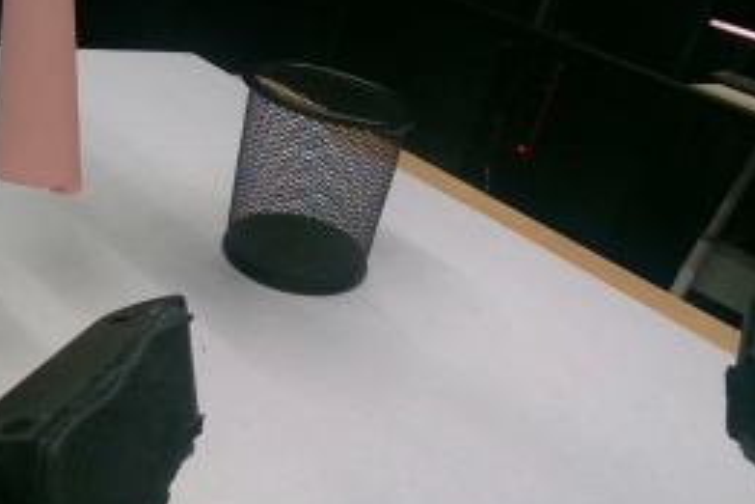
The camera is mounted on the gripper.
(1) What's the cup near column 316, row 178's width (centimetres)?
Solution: About 7.8 centimetres.
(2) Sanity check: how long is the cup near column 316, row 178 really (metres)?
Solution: Somewhere around 0.125 metres.
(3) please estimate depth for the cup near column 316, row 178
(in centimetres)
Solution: Approximately 30.3 centimetres.
